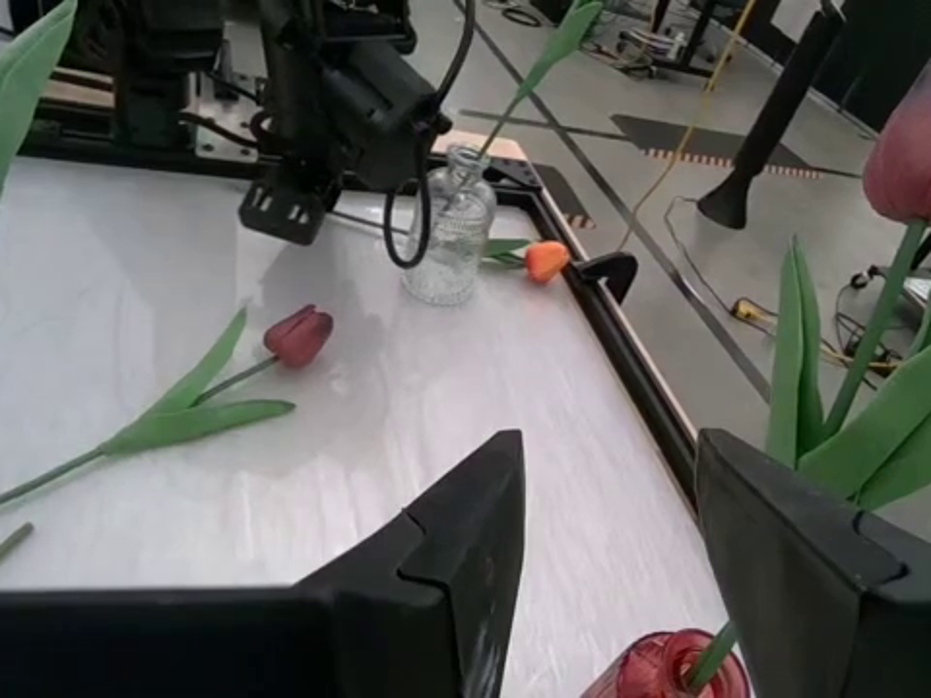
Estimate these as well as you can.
<question>Looking through the wrist camera, on which side of the gripper would you find the green stem seen at x=916, y=229: left or right?</question>
<answer>right</answer>
<question>If the items were numbered upward starting from the bottom of the picture, which of the green stem seen at x=916, y=229 or the long leaf seen at x=842, y=464 gets the larger number?</question>
<answer>the green stem</answer>
<question>Starting from the centre of the picture, which direction leads toward the long leaf seen at x=842, y=464, left or right?</question>
<answer>right</answer>
<question>From the wrist camera's view, if the gripper slides left, is it moving away from or toward the long leaf seen at x=842, y=464?</question>
<answer>away from</answer>
